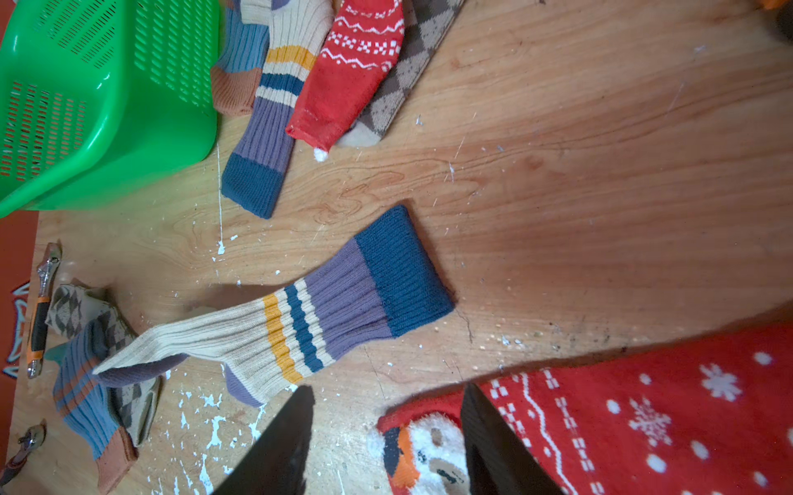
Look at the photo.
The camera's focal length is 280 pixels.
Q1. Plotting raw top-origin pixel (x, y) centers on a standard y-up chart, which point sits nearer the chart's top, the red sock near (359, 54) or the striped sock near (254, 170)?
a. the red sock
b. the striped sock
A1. b

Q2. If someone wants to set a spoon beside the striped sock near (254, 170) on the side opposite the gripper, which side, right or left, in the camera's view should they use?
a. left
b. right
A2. a

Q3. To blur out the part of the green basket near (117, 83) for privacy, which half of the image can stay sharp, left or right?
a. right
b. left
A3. a

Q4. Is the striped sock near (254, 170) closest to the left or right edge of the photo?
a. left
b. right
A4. a

